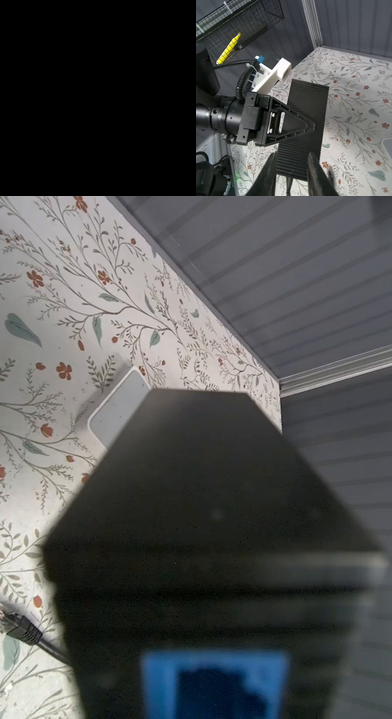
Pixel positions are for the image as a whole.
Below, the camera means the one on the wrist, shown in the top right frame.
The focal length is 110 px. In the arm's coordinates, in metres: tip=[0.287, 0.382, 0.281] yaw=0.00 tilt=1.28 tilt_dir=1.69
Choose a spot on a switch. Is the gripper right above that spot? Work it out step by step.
Switch: pixel (307, 101)
Where the gripper would land: (332, 193)
Offset right in the image ≈ 0.012 m, ignoring height (the point only appears left of the landing spot because of the viewpoint)
Offset up in the image ≈ 0.091 m
Image right, in the arm's axes = (cos(yaw), sin(yaw)) = (cos(0.00), sin(0.00)) = (1.000, 0.000)
Image up, in the arm's axes = (-sin(yaw), cos(yaw)) = (0.000, 1.000)
Move = offset right × image right + offset up × image up = 0.012 × (1.000, 0.000) + 0.091 × (0.000, 1.000) = (0.012, 0.091) m
Target = tip + move = (0.287, 0.382) + (0.012, 0.091) = (0.299, 0.473) m
Distance to move = √(0.012² + 0.091²) = 0.092 m
Lined up (within 0.02 m)? 0.092 ≥ 0.02, so no
